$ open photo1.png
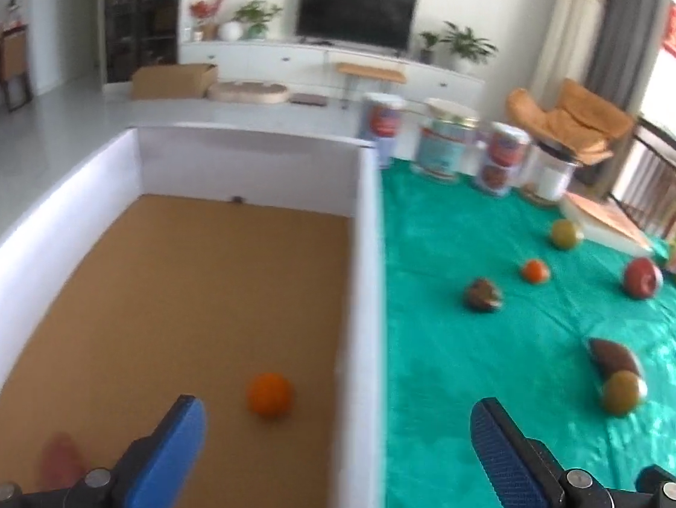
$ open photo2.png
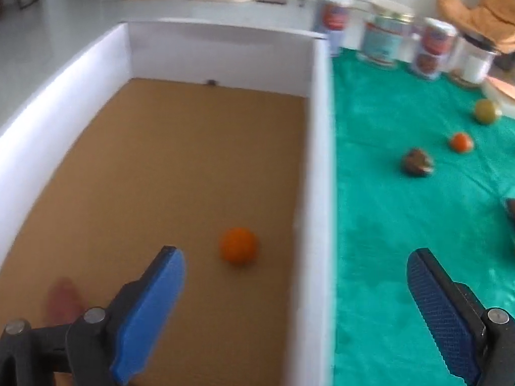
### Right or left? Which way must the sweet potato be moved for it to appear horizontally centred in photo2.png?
Right

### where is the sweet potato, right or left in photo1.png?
Left

